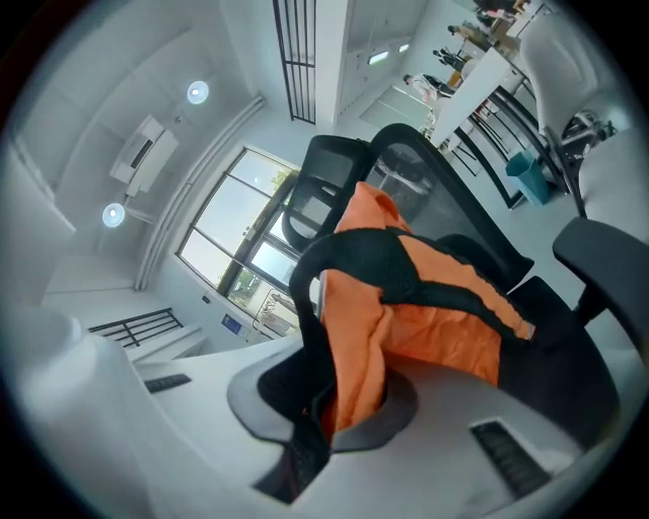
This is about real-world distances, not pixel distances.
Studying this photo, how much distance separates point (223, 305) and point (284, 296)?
1.481 m

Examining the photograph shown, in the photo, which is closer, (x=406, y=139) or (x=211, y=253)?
(x=406, y=139)

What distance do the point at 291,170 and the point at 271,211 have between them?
1184mm

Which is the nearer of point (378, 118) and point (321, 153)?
point (321, 153)

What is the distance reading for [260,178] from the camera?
11.691ft

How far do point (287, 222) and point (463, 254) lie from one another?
502 millimetres

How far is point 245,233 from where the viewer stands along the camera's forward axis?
3.338 m

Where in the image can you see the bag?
[425,304]

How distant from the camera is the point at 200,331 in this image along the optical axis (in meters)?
2.884

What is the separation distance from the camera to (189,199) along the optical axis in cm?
307.8

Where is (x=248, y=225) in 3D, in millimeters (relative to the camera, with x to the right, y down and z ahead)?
(-1845, -748, 3448)

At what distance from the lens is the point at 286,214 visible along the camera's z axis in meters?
0.485

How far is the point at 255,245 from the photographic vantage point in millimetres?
3375

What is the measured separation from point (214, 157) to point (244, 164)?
849 millimetres

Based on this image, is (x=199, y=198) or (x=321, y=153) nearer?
(x=321, y=153)

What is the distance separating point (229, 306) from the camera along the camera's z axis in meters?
3.086

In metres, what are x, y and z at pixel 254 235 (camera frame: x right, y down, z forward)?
(-1.663, -0.484, 3.375)

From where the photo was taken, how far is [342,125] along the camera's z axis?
10.945 feet
